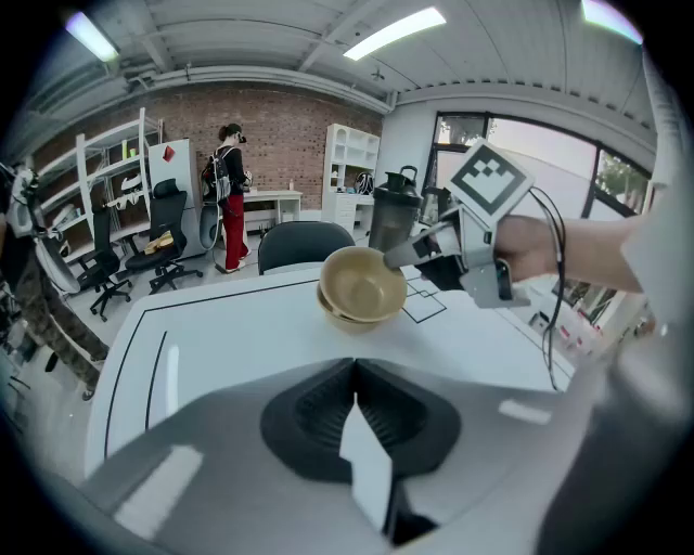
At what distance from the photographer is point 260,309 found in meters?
0.248

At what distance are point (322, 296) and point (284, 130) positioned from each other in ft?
9.968

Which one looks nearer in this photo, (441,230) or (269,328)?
(441,230)

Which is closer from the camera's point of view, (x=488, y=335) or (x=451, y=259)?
(x=451, y=259)

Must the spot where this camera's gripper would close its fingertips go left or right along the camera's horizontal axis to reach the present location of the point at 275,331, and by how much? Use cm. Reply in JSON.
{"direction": "left", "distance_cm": 11.9}

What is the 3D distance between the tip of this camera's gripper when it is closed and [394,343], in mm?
138

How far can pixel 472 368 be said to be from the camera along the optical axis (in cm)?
19.5

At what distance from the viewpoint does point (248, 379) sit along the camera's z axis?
0.506 ft

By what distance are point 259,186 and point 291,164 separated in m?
0.639

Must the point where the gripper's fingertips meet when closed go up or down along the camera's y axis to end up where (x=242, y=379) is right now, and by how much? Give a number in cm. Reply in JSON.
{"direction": "down", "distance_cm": 6.9}

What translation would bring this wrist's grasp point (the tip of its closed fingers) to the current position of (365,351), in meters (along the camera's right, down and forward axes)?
(0.011, 0.051, 0.102)

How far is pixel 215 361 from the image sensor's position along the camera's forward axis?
160 mm

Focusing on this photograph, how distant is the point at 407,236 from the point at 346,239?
48.7cm

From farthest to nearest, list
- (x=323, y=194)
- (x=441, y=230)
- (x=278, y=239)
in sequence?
(x=323, y=194) → (x=278, y=239) → (x=441, y=230)

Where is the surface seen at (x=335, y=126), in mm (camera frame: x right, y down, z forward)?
(-261, -2388, 2056)

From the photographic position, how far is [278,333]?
217mm

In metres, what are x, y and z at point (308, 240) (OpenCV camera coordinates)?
(-0.187, -0.156, 0.683)

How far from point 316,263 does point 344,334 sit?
54.8 centimetres

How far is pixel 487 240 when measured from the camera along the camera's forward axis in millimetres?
121

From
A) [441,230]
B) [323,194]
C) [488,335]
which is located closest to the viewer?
[441,230]

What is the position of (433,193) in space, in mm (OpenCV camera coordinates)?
(1506, -1538, 2671)

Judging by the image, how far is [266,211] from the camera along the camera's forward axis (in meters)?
2.430

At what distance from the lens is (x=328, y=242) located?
720mm

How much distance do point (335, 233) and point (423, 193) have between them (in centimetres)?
280.2

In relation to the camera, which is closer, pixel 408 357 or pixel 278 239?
pixel 408 357

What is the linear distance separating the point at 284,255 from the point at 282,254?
0.010 m

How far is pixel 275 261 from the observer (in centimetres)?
64.0
